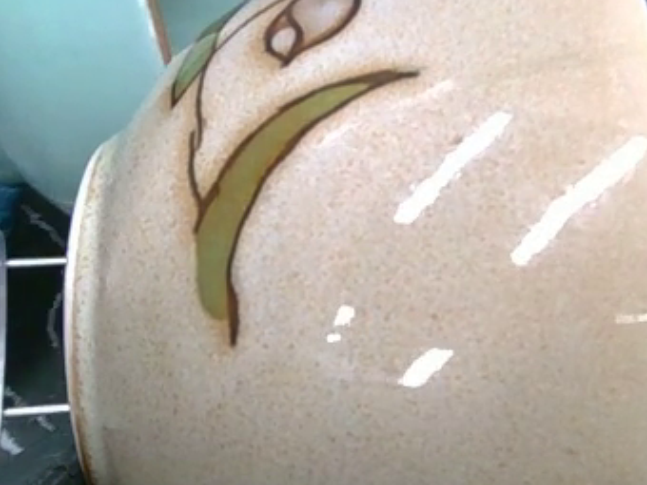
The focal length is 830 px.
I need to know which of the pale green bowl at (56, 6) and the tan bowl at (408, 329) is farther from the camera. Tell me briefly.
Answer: The pale green bowl is the farther one.
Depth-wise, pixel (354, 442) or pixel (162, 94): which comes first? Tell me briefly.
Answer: Pretty sure it's pixel (354, 442).
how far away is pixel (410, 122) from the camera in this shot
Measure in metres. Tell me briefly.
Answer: 0.078m, roughly.
